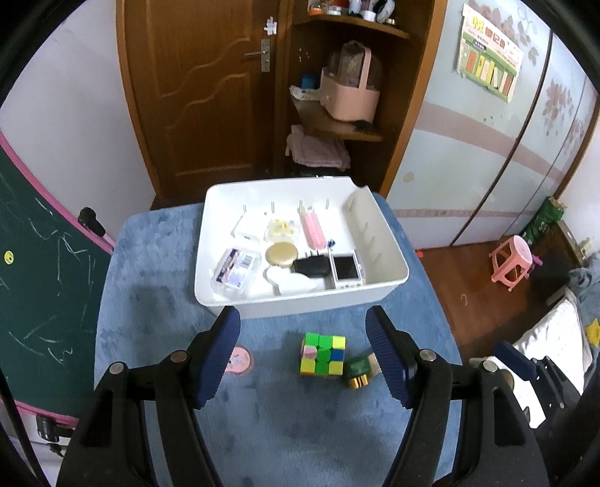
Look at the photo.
In this image, the depth of the surface at [370, 325] is roughly 10.3 centimeters.
The picture puts the surface at [220, 232] at a depth of 42.9 centimeters.
Out of the surface at [386, 433] and the surface at [298, 153], the one further from the camera is the surface at [298, 153].
From the viewpoint of this photo, the surface at [473, 245] is 140.9 centimeters away.
The surface at [290, 144] appears at a camera distance of 107.5 centimeters.
